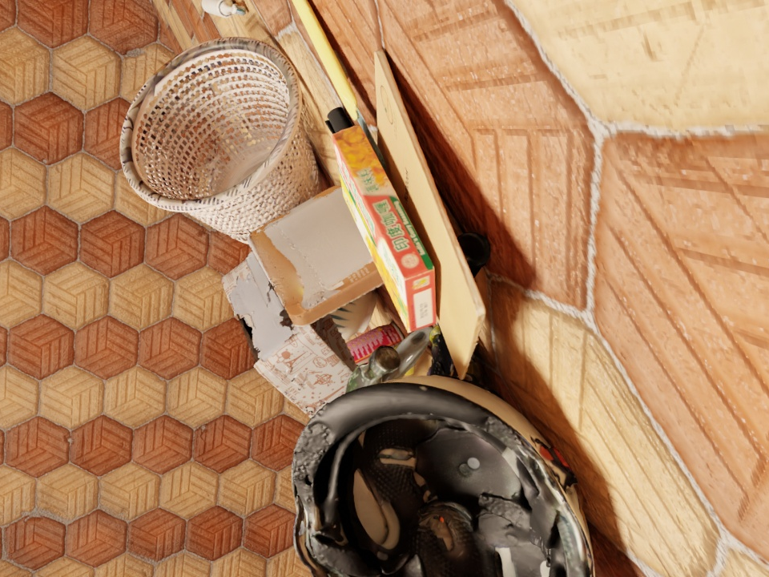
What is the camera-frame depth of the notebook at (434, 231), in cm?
53.7
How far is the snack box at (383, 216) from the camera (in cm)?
58.1
